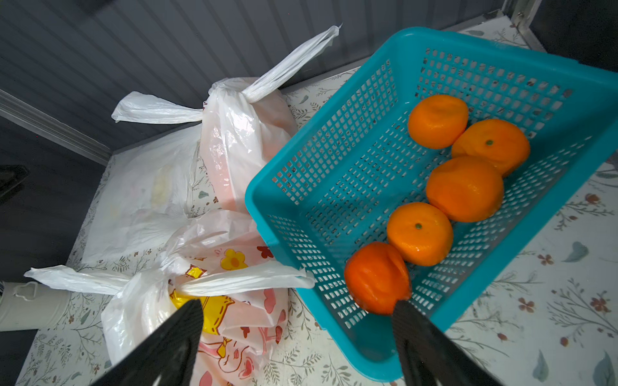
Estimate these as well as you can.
does the gripper need to shift right to line up with the orange seen at (419, 229) Yep
Determine whether the plastic bag seen at (215, 264) or the teal basket seen at (324, 195) is closer to the gripper's fingertip. The plastic bag
The orange seen at (419, 229): how far in front of the fingers, along the direction the hand points? 14.9 centimeters
